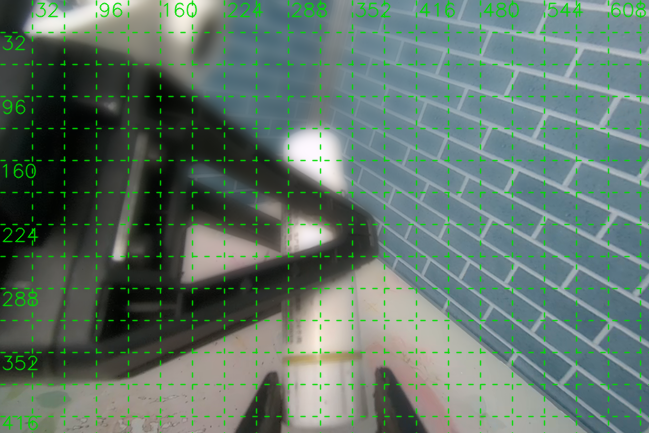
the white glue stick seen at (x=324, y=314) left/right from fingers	right 0.1 centimetres
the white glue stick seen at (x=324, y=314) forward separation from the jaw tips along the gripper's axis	0.7 centimetres
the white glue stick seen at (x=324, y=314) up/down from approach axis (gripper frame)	up 2.0 centimetres
